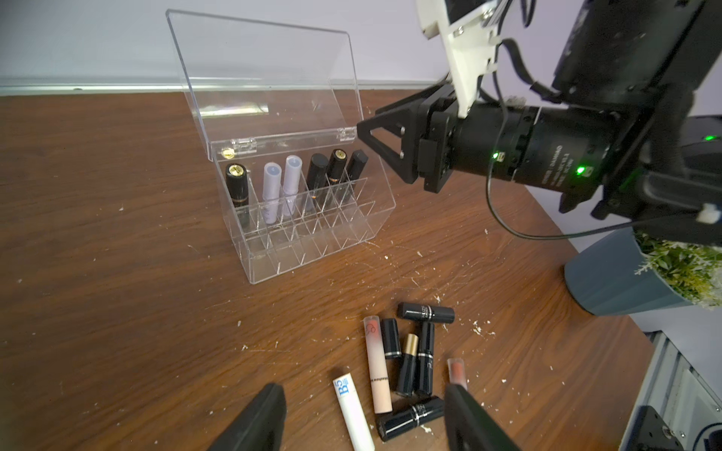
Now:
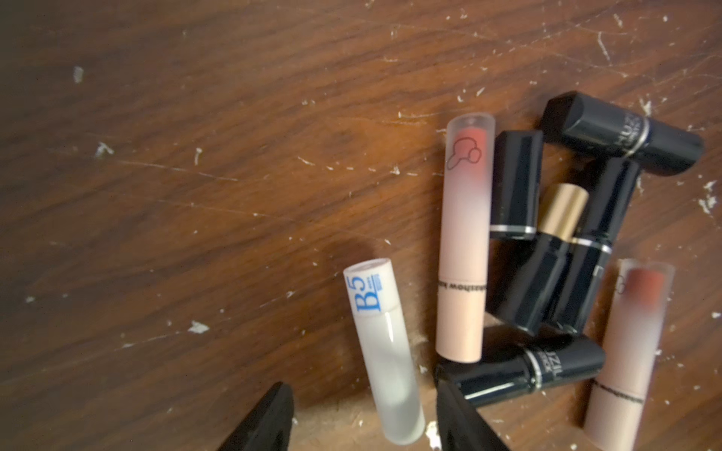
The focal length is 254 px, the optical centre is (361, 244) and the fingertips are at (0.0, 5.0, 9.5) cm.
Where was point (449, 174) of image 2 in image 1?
[367, 337]
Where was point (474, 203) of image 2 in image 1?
[376, 345]
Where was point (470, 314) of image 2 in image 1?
[383, 390]
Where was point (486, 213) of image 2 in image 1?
[382, 349]
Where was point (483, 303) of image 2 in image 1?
[388, 384]
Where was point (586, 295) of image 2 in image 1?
[428, 376]
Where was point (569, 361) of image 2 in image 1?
[429, 407]
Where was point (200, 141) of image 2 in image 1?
[277, 339]
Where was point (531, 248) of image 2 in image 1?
[402, 360]
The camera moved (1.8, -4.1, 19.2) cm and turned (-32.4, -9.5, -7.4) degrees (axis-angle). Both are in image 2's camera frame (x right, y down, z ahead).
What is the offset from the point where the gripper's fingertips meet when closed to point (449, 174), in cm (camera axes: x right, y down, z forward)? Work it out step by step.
Same point in image 1: (367, 337)
Lens distortion: small, but non-square pixels can throw off triangulation
Depth ≈ 10.4 cm
Right of the camera ≈ 3.6 cm
Down from the camera ≈ -2.7 cm
From the fingertips = (right, down, depth) - fingertips = (3.6, -2.7, 10.4) - (0.0, 5.0, 9.5) = (3.6, -7.7, 0.9) cm
Between the fingers? no
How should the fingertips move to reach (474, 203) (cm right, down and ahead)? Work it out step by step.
Same point in image 1: (376, 345)
Lens distortion: small
With the camera's turn undone = (376, 345) rotated by (32.4, 9.5, 7.4) degrees = (414, 200)
Parallax in x = 414 - 474 = -60 px
Pixels from centre = 414 - 361 = 53 px
Depth = (focal length * move right - pixels from centre * move ahead) / parallax = (254 * 1.8 - 53 * 19.2) / (-60) = (457.2 - 1017.6) / (-60) = -560.4 / (-60) = 9.3 cm
Right of the camera = (x - centre x) * depth / focal length = (474 - 361) * 9.3 / 254 = 4.1 cm
Down from the camera = (y - centre y) * depth / focal length = (203 - 244) * 9.3 / 254 = -1.5 cm
From the fingertips = (right, down, depth) - fingertips = (4.1, -1.5, 9.3) - (0.0, 5.0, 9.5) = (4.1, -6.5, -0.2) cm
Between the fingers? no
